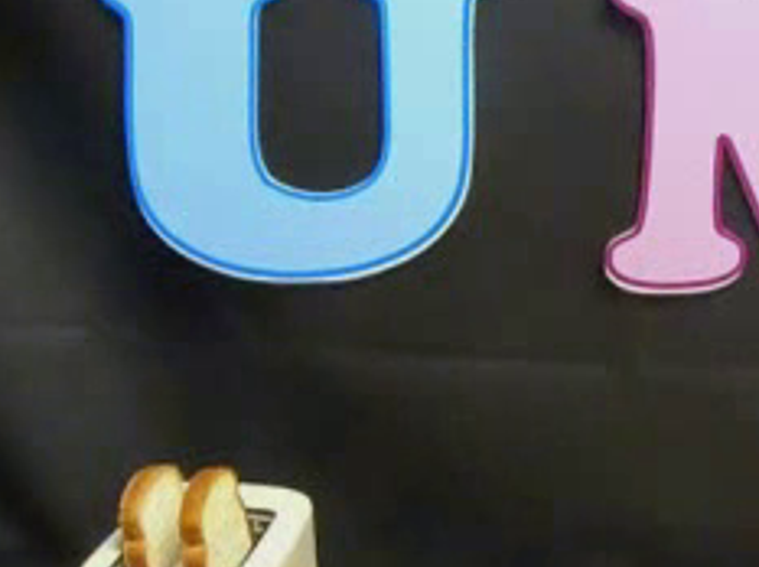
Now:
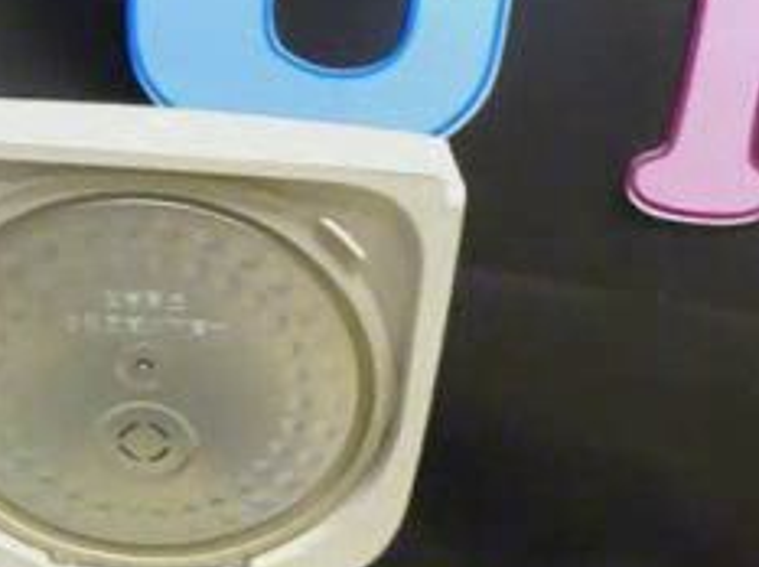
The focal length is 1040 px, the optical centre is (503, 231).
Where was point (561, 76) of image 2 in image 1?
[530, 173]
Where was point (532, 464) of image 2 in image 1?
[551, 532]
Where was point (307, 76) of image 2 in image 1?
[299, 202]
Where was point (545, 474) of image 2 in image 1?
[564, 540]
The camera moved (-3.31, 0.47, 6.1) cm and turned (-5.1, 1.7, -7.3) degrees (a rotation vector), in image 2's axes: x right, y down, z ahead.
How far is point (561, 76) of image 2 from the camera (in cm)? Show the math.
Match in image 1: (530, 173)
Lens distortion: too large to triangulate
Estimated depth: about 75.0 cm
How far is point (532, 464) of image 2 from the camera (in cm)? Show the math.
Match in image 1: (551, 532)
Lens distortion: too large to triangulate
Estimated depth: about 80.0 cm
